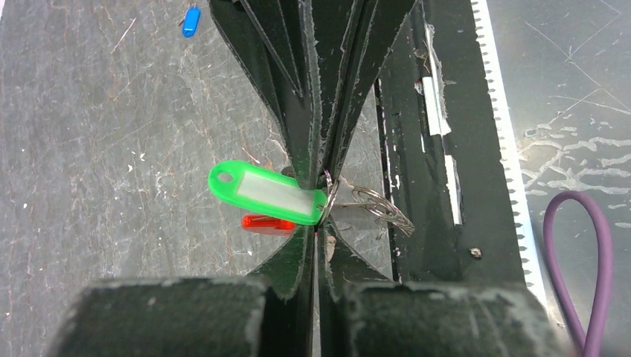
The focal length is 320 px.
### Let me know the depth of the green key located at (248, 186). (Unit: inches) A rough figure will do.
5 inches

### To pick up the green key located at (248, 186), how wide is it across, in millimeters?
17 millimeters

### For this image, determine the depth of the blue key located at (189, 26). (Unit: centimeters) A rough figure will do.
47 centimeters

